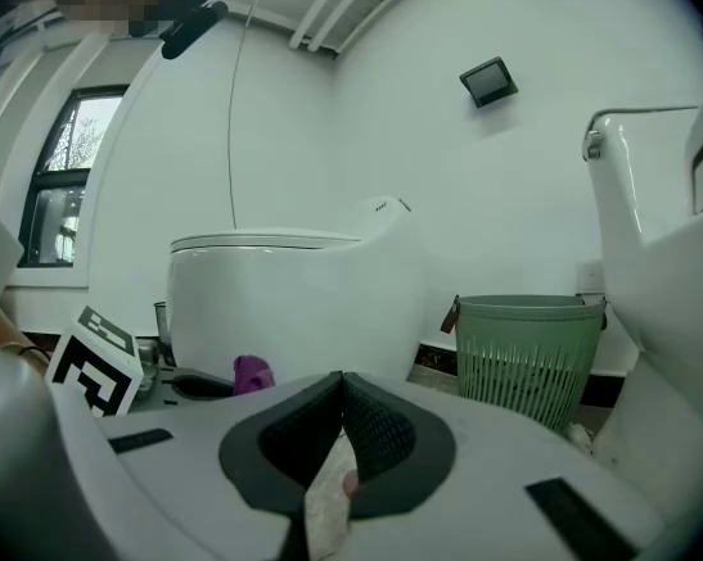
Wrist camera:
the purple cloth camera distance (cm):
18.0
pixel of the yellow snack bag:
no yellow snack bag in view
